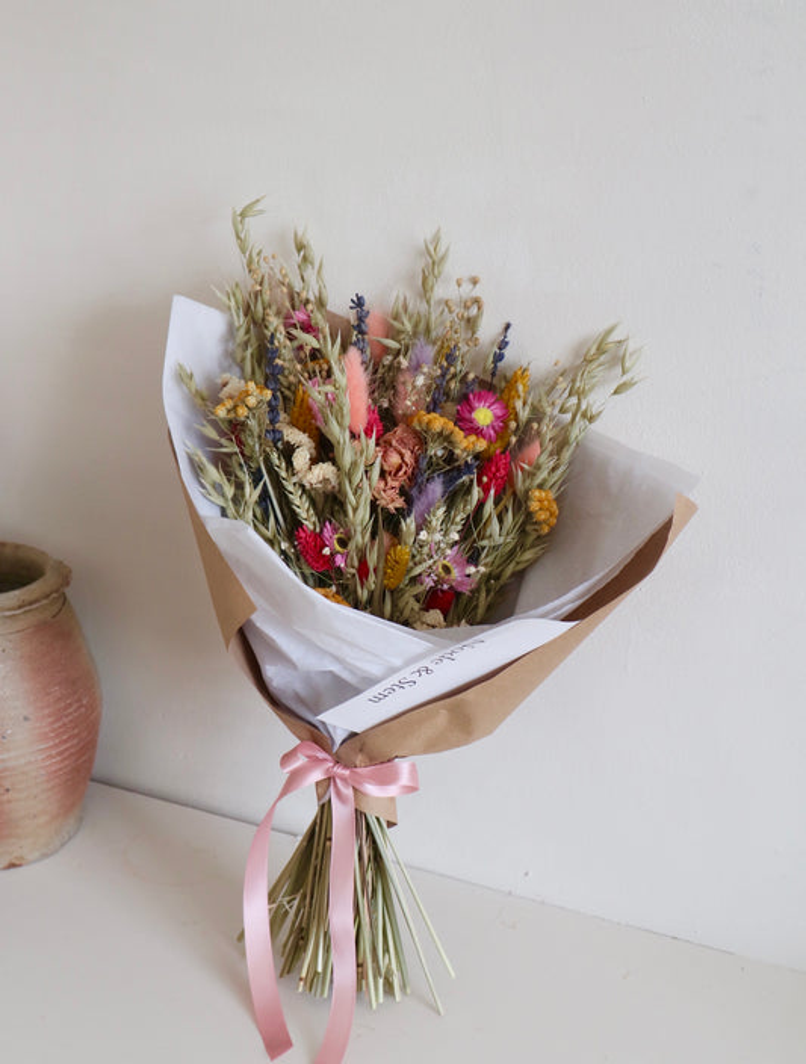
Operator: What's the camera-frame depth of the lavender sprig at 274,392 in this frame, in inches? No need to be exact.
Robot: 33 in.
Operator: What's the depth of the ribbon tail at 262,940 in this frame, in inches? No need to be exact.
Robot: 35 in.
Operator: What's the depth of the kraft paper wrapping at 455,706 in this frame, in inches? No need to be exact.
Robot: 32 in.
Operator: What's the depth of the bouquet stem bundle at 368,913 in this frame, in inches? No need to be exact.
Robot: 35 in.
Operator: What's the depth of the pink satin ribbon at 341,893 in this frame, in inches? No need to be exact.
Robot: 34 in.
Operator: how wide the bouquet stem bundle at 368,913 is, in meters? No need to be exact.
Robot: 0.12 m.
